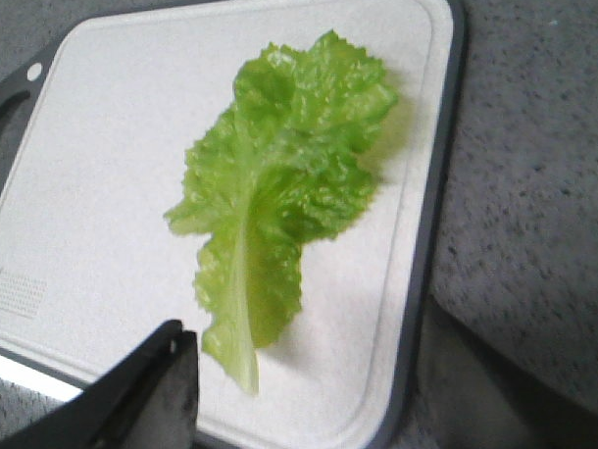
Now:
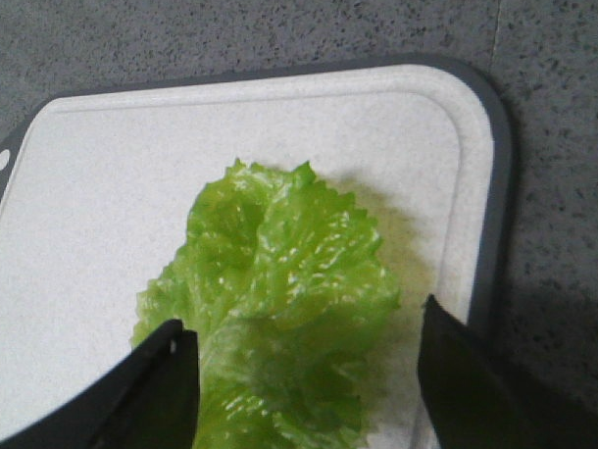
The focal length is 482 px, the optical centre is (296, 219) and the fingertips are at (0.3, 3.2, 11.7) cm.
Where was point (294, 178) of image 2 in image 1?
[322, 40]
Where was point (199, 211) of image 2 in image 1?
[243, 77]
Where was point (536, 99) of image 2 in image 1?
out of view
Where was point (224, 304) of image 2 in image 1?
[268, 133]
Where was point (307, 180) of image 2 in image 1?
[332, 39]
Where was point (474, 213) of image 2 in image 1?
[441, 65]
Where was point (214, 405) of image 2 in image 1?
[262, 201]
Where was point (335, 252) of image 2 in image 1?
[353, 83]
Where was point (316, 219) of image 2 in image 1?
[339, 64]
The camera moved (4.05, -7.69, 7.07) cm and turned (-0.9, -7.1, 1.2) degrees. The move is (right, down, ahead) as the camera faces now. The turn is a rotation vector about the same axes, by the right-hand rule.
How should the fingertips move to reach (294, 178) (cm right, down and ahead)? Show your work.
In image 1: (322, 40)
Lens distortion: small
Without the rotation = (322, 40) rotated by (0.9, 7.1, -1.2) degrees = (379, 28)
Disparity in y = 28 - 178 = -150 px
Pixels from centre = 28 - 219 = -191 px
Depth = (focal length × move down - pixels from centre × move ahead) / disparity = (482 × (-7.69) - (-191) × 7.07) / (-150) = (-3706.58 - (-1350.37)) / (-150) = -2356.21 / (-150) = 15.7 cm
Right of the camera = (x - centre x) × depth / focal length = (294 - 296) × 15.7 / 482 = -0.1 cm
Down from the camera = (y - centre y) × depth / focal length = (178 - 219) × 15.7 / 482 = -1.3 cm
From the fingertips = (right, down, depth) - fingertips = (-0.1, -1.3, 15.7) - (0.3, 3.2, 11.7) = (-0.4, -4.5, 4.0) cm
If I closed now, would that point be between the fingertips? no
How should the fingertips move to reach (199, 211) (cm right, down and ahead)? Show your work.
In image 1: (243, 77)
Lens distortion: small
Without the rotation = (243, 77) rotated by (0.9, 7.1, -1.2) degrees = (300, 70)
Disparity in y = 70 - 211 = -141 px
Pixels from centre = 70 - 219 = -149 px
Depth = (focal length × move down - pixels from centre × move ahead) / disparity = (482 × (-7.69) - (-149) × 7.07) / (-141) = (-3706.58 - (-1053.43)) / (-141) = -2653.15 / (-141) = 18.8 cm
Right of the camera = (x - centre x) × depth / focal length = (199 - 296) × 18.8 / 482 = -3.8 cm
Down from the camera = (y - centre y) × depth / focal length = (211 - 219) × 18.8 / 482 = -0.3 cm
From the fingertips = (right, down, depth) - fingertips = (-3.8, -0.3, 18.8) - (0.3, 3.2, 11.7) = (-4.1, -3.5, 7.1) cm
If I closed now, would that point be between the fingertips? no
